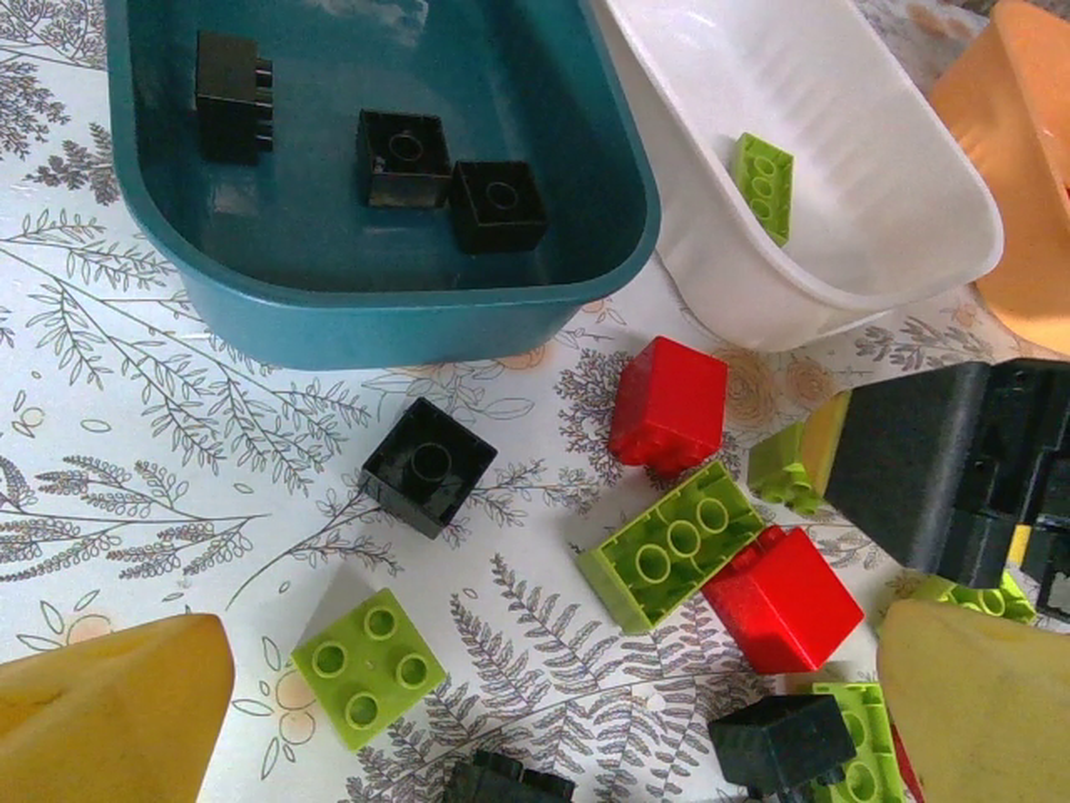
(1) Is the red lego located at (778, 598) too wide for the robot's fingers, which open to 7 cm? Answer yes or no.
Solution: no
(2) To reach the lime brick located at (370, 664), which vertical direction in the picture must the dark teal tub located at (306, 276) travel?
Solution: down
(3) For the white tub located at (896, 226), the stationary target, which direction must the lime brick located at (370, 664) be moved horizontally in the image?
Solution: right
(4) The red lego located at (778, 598) is fixed. To meet it, should the white tub located at (896, 226) go farther from the camera or closer to the camera? Reply with one of those two words.
Solution: closer
(5) Which way must the dark teal tub located at (306, 276) move to reach the red lego located at (778, 598), left or right?
Solution: right
(6) To reach the white tub located at (896, 226) in this image, which way should the lime brick located at (370, 664) go vertically?
Solution: up
(7) To bring the white tub located at (896, 226) over to the red lego located at (778, 598), does the robot need to move it down or up in the image?
Solution: down
(8) Depth from the camera, the lime brick located at (370, 664) as reference: is the white tub located at (896, 226) farther or closer?
Solution: farther
